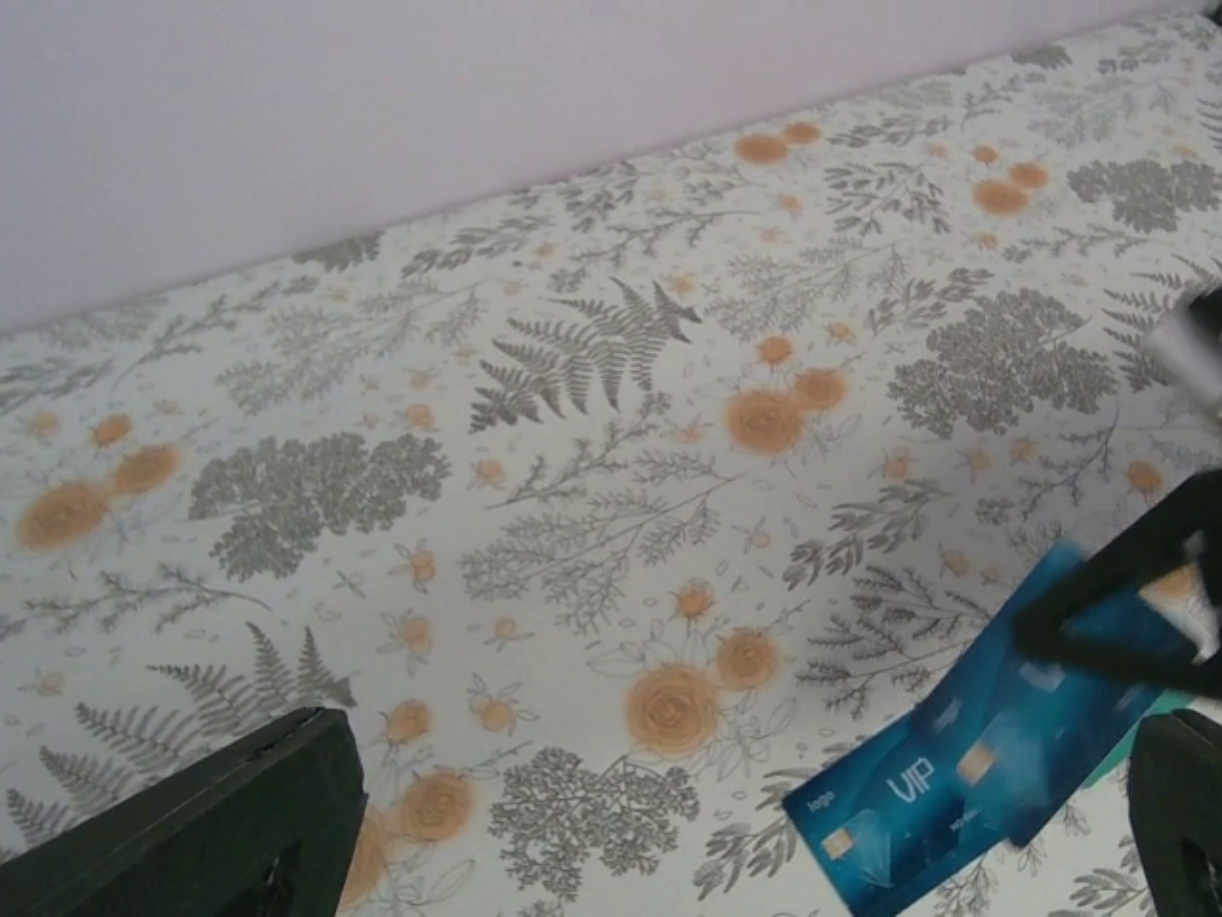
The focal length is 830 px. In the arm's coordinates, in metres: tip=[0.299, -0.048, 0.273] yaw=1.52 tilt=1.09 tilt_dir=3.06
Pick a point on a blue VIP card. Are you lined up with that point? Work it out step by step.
Blue VIP card: pixel (982, 801)
Where the gripper would land if lowered vertically: below the picture
Error right in the picture ≈ 0.088 m
Error up in the picture ≈ 0.046 m
Picture right, in the arm's axes = (cos(yaw), sin(yaw)) = (cos(1.52), sin(1.52)) = (0.051, 0.999)
Picture up, in the arm's axes = (-sin(yaw), cos(yaw)) = (-0.999, 0.051)
Move = error right × picture right + error up × picture up = 0.088 × (0.051, 0.999) + 0.046 × (-0.999, 0.051) = (-0.041, 0.090) m
Goal = tip + move = (0.299, -0.048) + (-0.041, 0.090) = (0.258, 0.042) m
Length of the move = √((-0.041)² + 0.090²) = 0.099 m
Lined up (within 0.02 m)? 0.099 ≥ 0.02, so no
